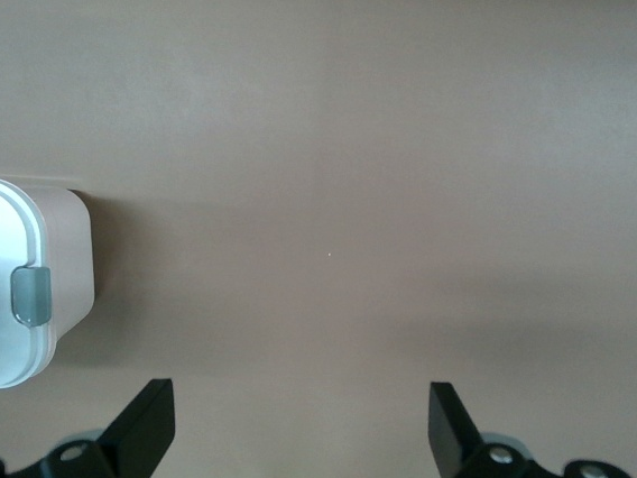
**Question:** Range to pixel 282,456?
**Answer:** Approximately 26.2 in.

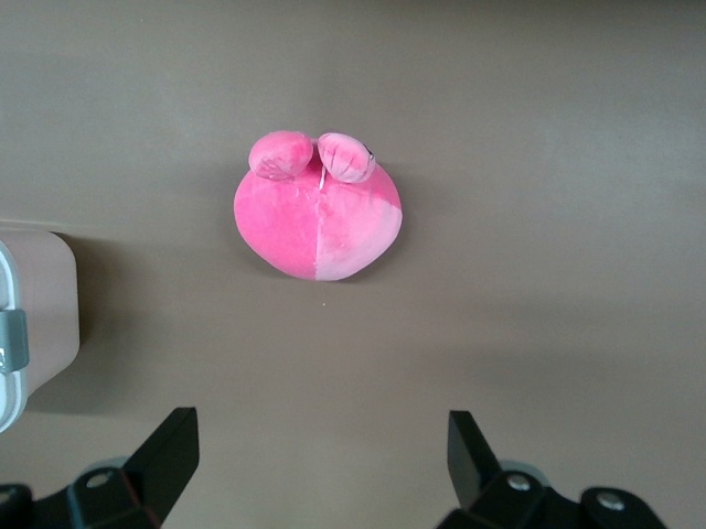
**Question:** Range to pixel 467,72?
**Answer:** Approximately 20.6 in.

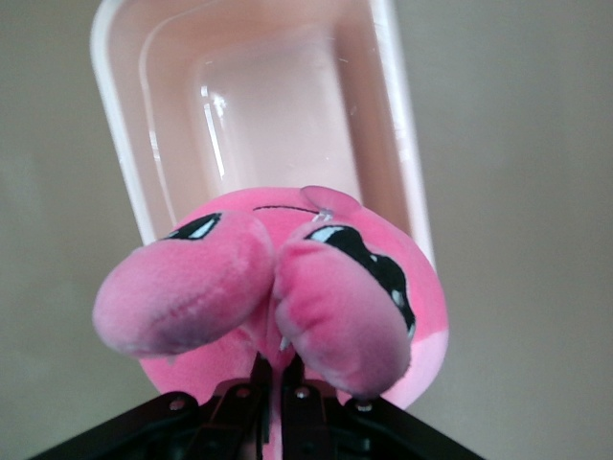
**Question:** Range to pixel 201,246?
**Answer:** Approximately 4.7 in.

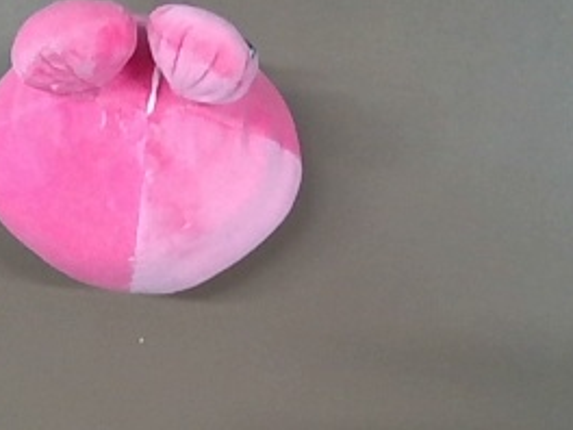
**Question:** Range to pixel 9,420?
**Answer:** Approximately 22.1 in.

